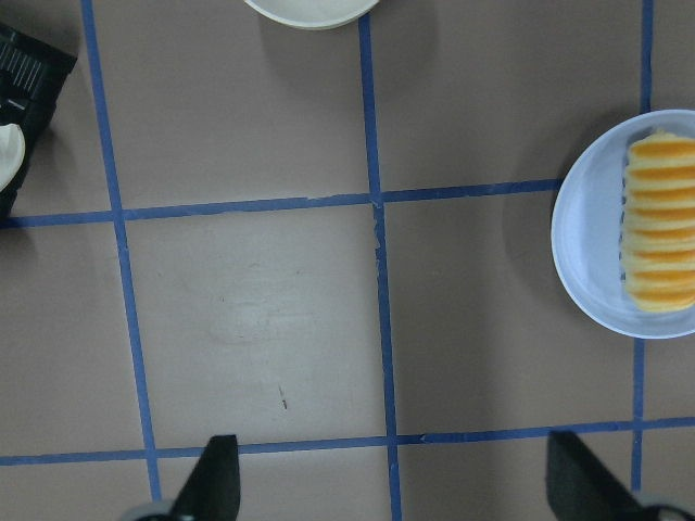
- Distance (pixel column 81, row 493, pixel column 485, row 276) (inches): 18.1
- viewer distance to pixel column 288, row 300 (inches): 18.8
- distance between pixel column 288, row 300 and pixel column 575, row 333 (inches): 10.8
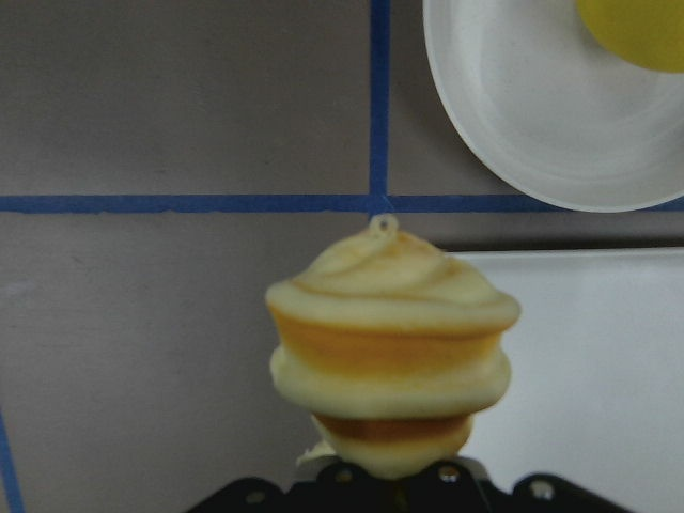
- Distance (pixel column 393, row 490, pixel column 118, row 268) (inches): 8.9
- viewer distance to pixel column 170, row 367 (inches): 12.0
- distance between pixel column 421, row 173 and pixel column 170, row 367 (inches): 7.5
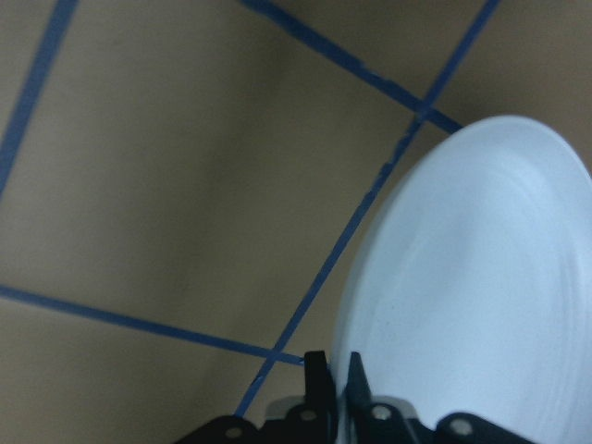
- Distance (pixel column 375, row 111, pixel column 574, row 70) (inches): 6.8
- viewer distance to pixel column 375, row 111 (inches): 12.3
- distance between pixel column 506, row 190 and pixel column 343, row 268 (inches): 7.6
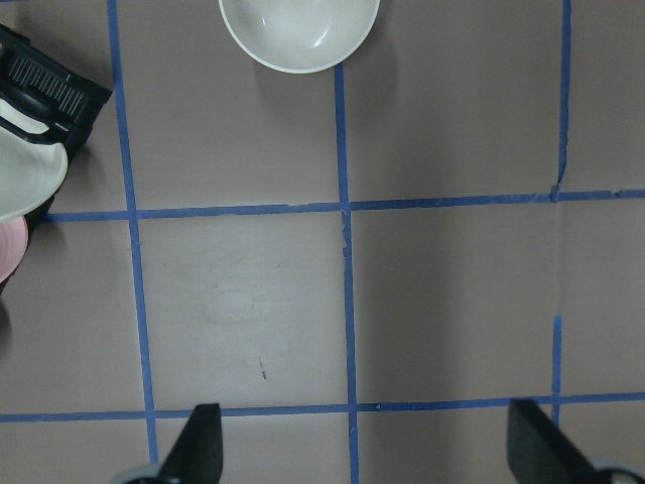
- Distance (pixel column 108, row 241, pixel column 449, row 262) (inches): 15.3
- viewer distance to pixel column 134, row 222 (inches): 20.8
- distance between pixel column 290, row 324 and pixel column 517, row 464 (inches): 16.4
